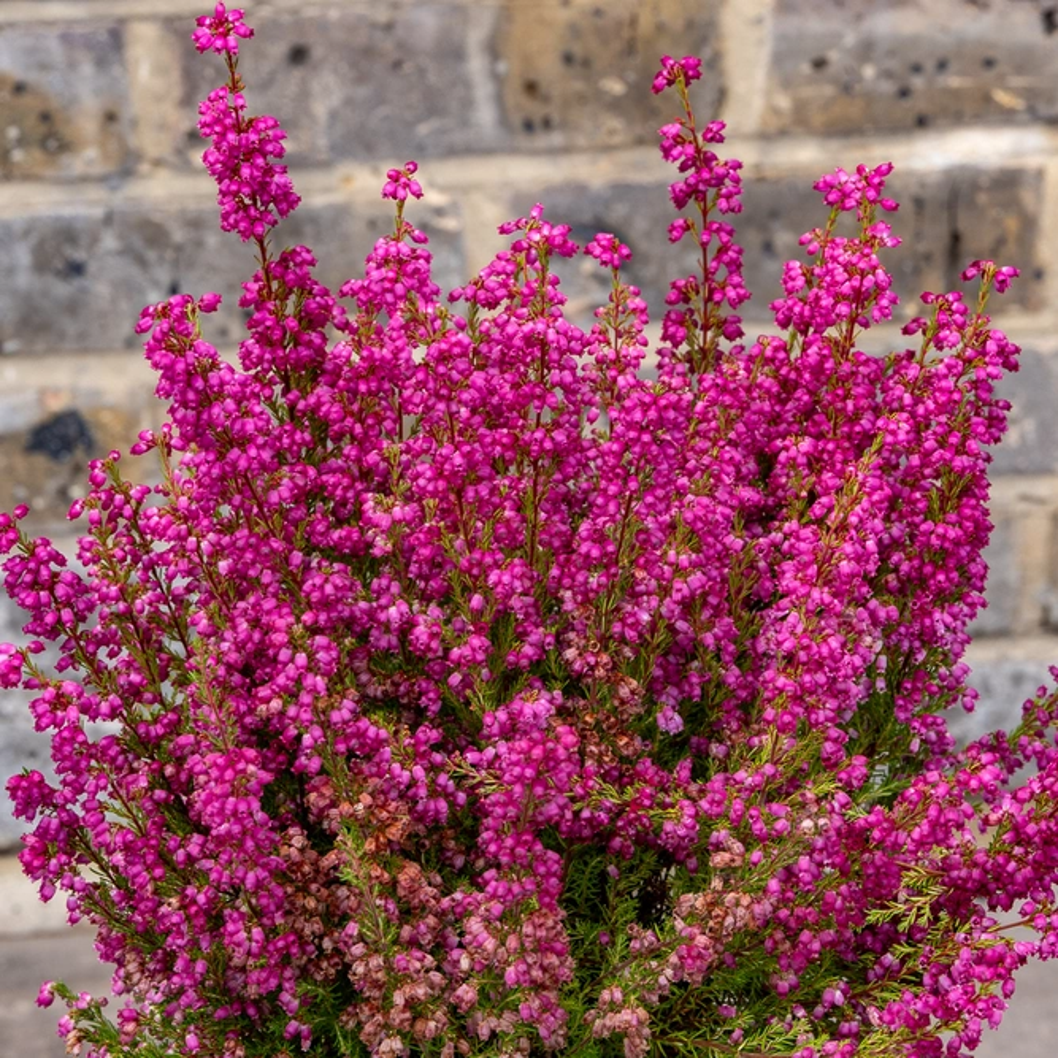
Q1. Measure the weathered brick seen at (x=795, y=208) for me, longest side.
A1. about 21.5 cm

